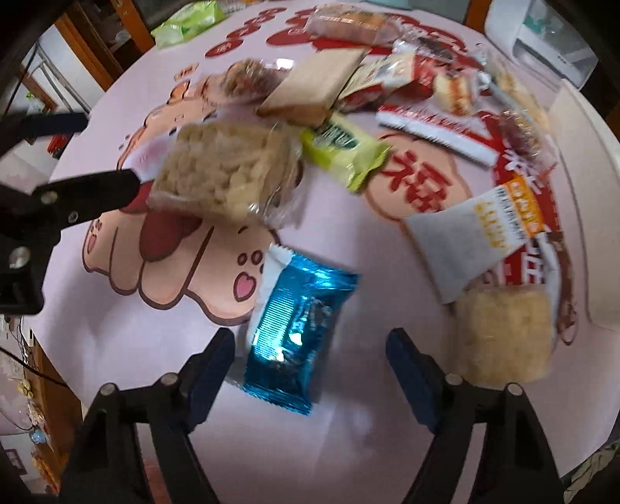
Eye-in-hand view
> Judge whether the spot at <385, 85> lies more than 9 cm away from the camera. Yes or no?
yes
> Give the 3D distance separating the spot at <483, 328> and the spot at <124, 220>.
26.5 cm
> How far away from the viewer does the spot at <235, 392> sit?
12.1 cm
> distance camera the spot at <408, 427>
10.9 cm
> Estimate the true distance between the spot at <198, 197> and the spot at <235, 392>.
11.5 cm
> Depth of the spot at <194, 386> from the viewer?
6.6 cm
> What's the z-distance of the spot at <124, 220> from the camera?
15.3 cm
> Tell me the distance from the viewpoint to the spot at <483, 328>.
9.7 cm
